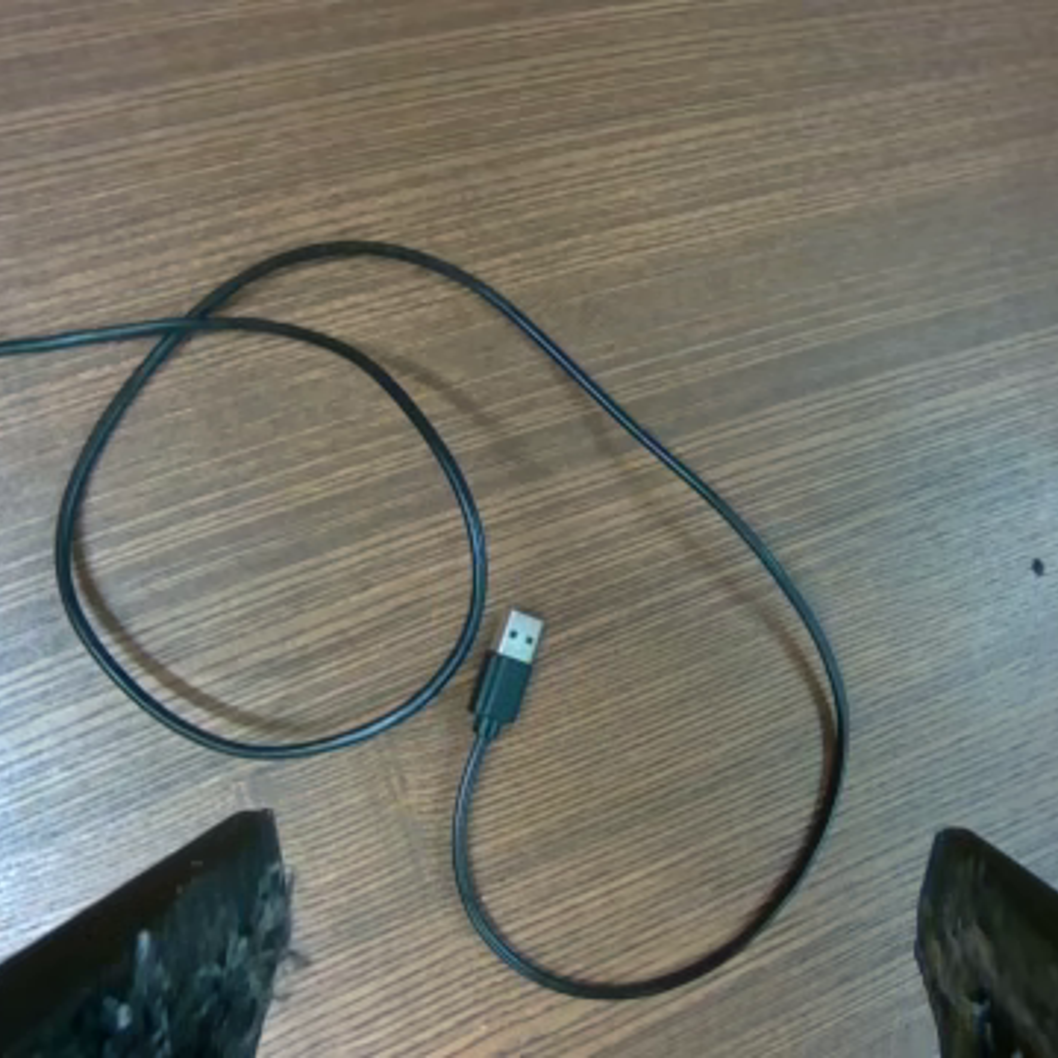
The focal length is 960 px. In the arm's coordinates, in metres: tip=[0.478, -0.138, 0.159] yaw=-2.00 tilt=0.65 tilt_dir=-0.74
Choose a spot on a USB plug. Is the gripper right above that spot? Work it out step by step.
USB plug: at (512, 659)
Where the gripper would land: (470, 751)
Gap right in the picture ≈ 0.010 m
Gap up in the picture ≈ 0.024 m
Picture right, in the arm's axes = (cos(yaw), sin(yaw)) = (cos(-2.00), sin(-2.00)) = (-0.416, -0.909)
Picture up, in the arm's axes = (-sin(yaw), cos(yaw)) = (0.909, -0.416)
Move = gap right · picture right + gap up · picture up = 0.010 · (-0.416, -0.909) + 0.024 · (0.909, -0.416) = (0.018, -0.019) m
Goal = tip + move = (0.478, -0.138) + (0.018, -0.019) = (0.496, -0.157) m
Length of the move = √(0.018² + (-0.019)²) = 0.026 m
Lined up (within 0.02 m)? 0.026 ≥ 0.02, so no
